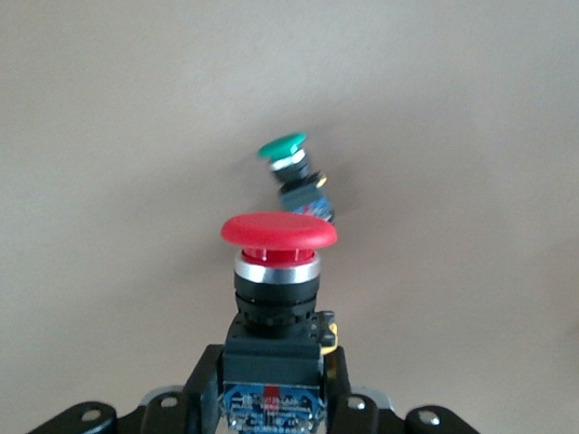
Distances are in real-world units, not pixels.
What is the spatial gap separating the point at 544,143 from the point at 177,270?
33.6 cm

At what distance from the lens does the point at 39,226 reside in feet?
1.201

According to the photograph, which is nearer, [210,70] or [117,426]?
[117,426]

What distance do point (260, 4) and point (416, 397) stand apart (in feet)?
1.261

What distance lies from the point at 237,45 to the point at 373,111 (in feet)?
0.392

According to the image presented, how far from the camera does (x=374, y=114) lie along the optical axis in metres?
0.339

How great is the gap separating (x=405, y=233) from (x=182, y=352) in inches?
9.28

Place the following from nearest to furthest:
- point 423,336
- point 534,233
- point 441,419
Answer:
point 441,419
point 534,233
point 423,336

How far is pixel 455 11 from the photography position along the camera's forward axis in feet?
1.044

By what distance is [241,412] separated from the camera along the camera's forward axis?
0.469 ft

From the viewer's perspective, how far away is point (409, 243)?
1.206ft

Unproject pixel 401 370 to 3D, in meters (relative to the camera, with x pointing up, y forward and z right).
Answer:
(-0.150, 0.402, 0.109)

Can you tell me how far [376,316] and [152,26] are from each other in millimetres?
310

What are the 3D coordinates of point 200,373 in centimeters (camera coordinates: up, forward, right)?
(-5.1, 13.7, -2.9)

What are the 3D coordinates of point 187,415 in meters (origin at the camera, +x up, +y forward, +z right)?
(-0.054, 0.114, -0.028)

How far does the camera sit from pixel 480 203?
0.358 m

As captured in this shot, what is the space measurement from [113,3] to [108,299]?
9.74 inches

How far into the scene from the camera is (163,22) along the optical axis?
32.3cm

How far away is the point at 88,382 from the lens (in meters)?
0.407

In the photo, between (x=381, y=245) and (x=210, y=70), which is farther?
(x=381, y=245)

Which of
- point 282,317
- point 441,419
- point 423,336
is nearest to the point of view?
point 441,419

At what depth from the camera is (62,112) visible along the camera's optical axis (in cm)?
34.1

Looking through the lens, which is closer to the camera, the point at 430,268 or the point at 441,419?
the point at 441,419
